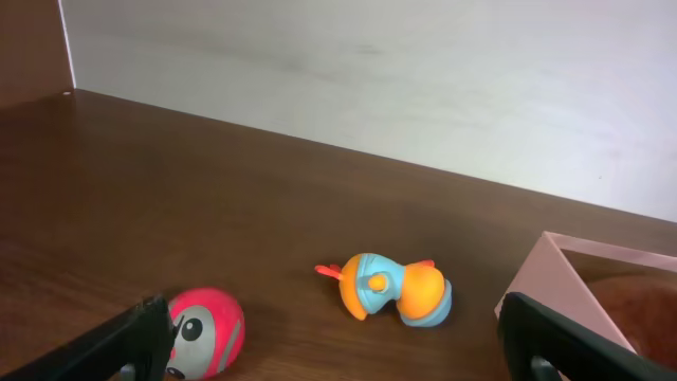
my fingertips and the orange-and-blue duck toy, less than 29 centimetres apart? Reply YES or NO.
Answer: YES
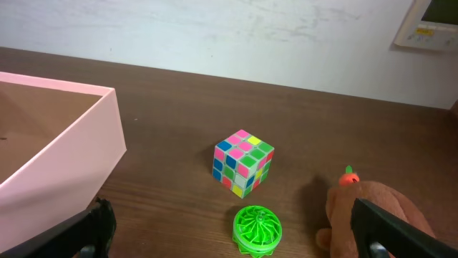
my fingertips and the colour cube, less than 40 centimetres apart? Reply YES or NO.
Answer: YES
